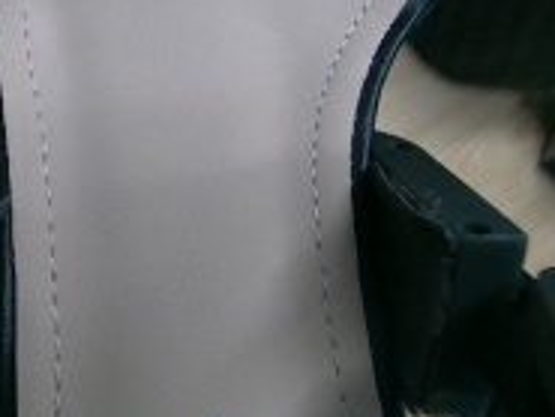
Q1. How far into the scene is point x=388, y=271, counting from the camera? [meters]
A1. From the viewpoint of this photo, point x=388, y=271 is 0.09 meters away.

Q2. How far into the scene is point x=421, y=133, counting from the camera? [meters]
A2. From the viewpoint of this photo, point x=421, y=133 is 0.36 meters away.

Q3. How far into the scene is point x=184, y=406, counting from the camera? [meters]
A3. From the viewpoint of this photo, point x=184, y=406 is 0.08 meters away.

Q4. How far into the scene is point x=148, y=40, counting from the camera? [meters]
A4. From the viewpoint of this photo, point x=148, y=40 is 0.09 meters away.

